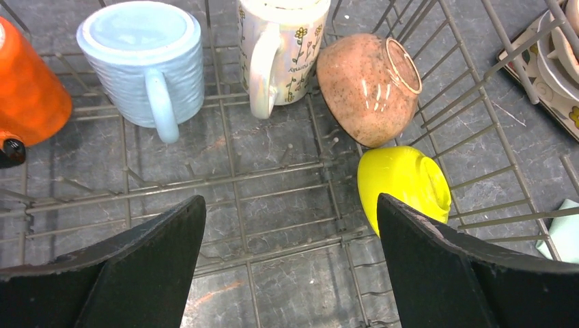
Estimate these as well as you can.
* **L/R offset to the glossy lime-green bowl at <399, 173>:** right by 9.9 centimetres
* **the dish rack at <292, 272> fingertip range:** 21.9 centimetres
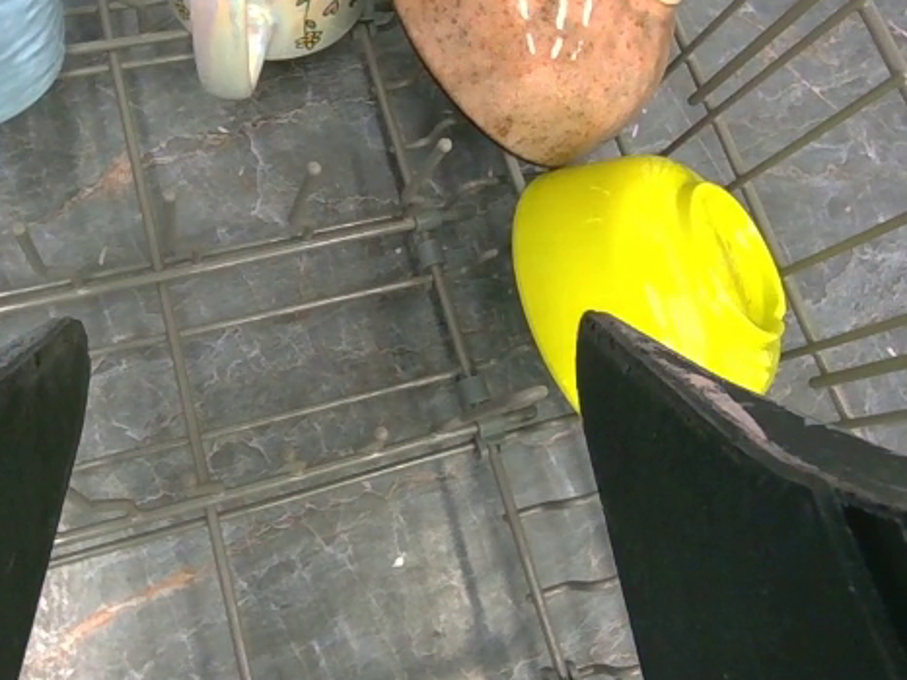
* **L/R offset to the glossy lime-green bowl at <639, 246>:** right by 9.8 centimetres
* **the dish rack at <329, 538> fingertip range:** 21.4 centimetres
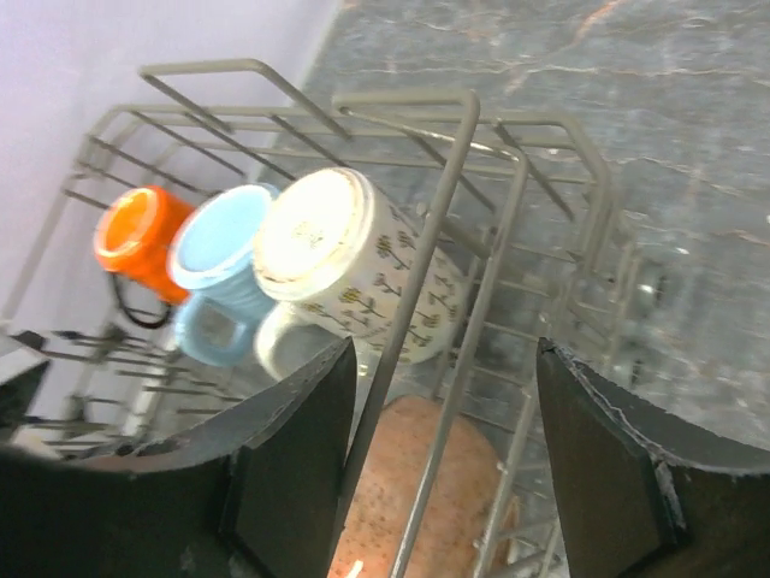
* **L/R offset to the light-blue mug at <212, 247>:** left by 16.6 centimetres
* **the white flower-patterned mug at <336, 240> fingertip range:** 13.6 centimetres
